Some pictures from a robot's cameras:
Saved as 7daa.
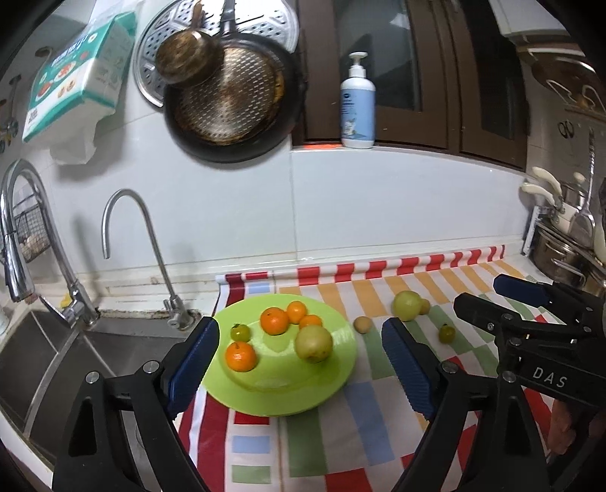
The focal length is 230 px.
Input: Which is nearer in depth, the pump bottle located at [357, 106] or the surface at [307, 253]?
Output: The pump bottle located at [357, 106]
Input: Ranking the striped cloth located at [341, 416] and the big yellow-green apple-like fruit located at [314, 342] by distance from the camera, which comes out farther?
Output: The big yellow-green apple-like fruit
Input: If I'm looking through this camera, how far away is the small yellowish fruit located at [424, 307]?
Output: 33.5 cm
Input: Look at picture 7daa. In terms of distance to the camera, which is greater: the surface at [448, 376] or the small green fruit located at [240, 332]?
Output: The small green fruit located at [240, 332]
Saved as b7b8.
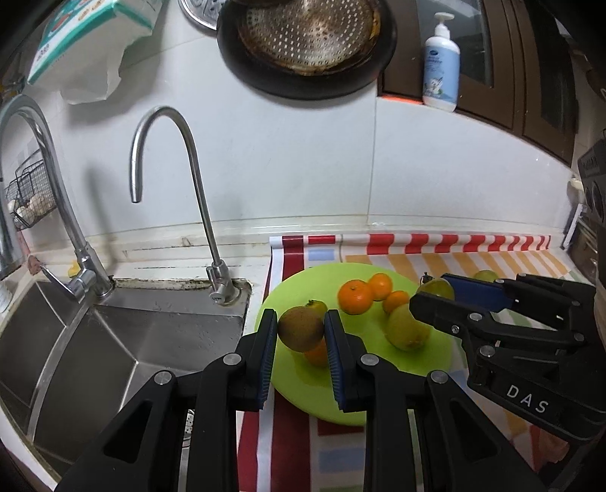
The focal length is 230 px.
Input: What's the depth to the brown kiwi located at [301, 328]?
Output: 12.0 cm
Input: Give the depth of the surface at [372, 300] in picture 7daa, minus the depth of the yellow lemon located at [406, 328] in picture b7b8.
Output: 18.9 cm
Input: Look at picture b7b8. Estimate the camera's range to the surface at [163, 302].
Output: 31.3 cm
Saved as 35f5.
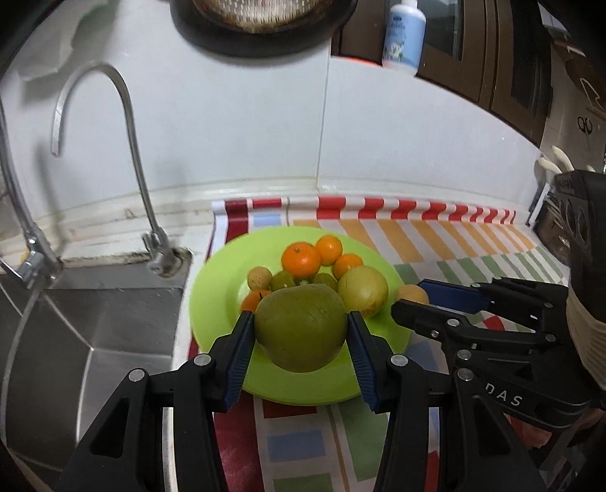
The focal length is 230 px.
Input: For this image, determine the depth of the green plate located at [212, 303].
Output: 20.0 cm
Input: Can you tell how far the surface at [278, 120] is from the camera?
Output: 26.6 cm
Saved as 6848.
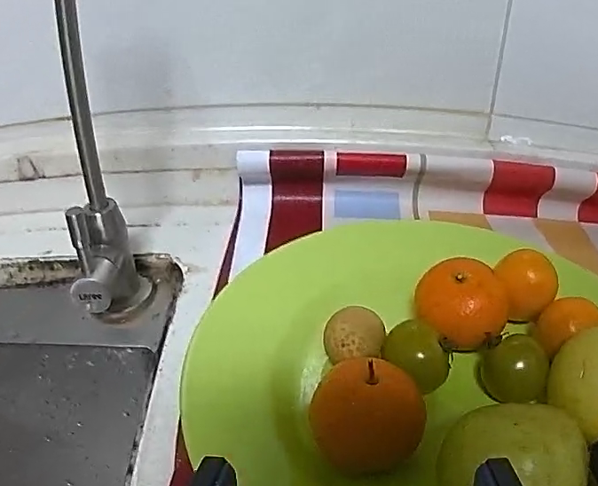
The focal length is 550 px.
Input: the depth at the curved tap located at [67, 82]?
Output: 22.2 cm
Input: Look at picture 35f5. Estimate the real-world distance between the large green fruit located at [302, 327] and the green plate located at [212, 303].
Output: 13.4 cm
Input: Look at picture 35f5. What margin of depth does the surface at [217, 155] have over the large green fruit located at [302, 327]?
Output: 18.9 cm
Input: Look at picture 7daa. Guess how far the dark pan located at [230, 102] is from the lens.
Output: 26.1 cm
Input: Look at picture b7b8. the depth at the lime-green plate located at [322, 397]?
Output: 17.2 cm
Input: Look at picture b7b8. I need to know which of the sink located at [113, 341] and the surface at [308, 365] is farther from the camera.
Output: The sink located at [113, 341]
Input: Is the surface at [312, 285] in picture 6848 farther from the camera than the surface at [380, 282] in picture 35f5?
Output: Yes
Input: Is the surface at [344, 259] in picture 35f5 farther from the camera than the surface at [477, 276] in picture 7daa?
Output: No
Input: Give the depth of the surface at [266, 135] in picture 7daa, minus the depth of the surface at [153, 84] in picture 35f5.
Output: 11.1 cm
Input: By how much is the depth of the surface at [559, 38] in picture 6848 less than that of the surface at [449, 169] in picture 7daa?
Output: 8.5 cm
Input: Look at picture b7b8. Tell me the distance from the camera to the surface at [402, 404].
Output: 5.4 cm
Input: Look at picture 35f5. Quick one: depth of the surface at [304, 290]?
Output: 10.5 cm
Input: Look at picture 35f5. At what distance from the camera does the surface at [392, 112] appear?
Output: 27.2 cm
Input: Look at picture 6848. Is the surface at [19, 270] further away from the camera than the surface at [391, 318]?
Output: Yes
